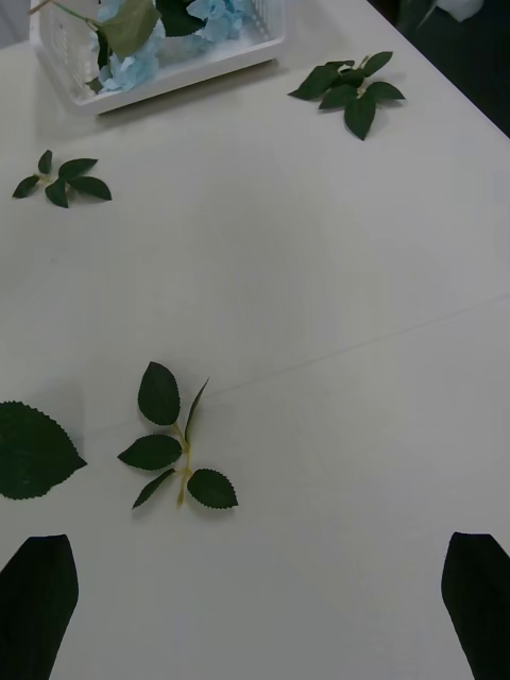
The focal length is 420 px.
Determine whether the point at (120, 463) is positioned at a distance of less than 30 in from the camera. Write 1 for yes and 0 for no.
1
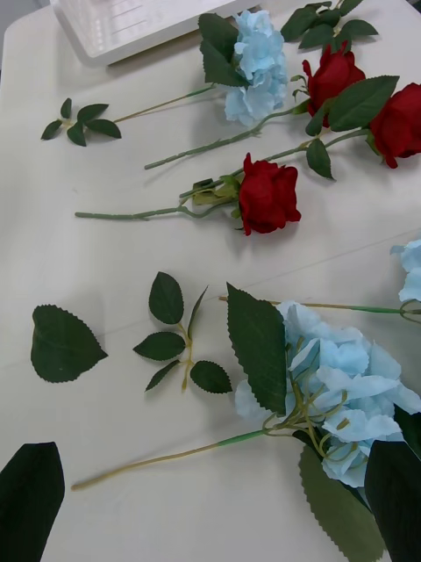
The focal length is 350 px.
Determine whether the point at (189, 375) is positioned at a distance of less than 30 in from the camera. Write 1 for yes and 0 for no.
1
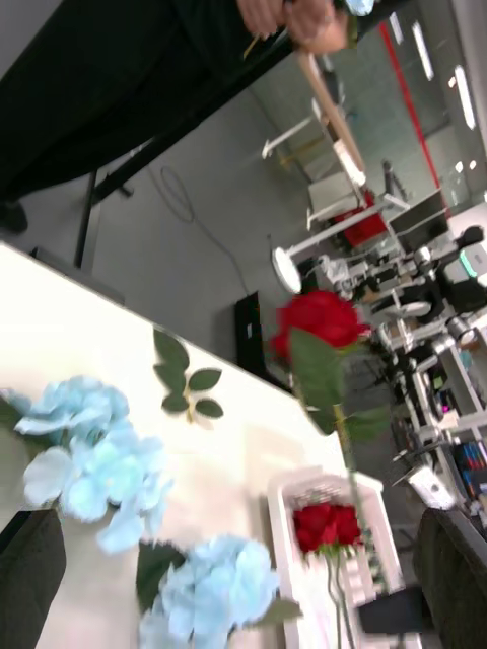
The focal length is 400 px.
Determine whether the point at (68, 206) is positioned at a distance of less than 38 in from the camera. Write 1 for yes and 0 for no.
0
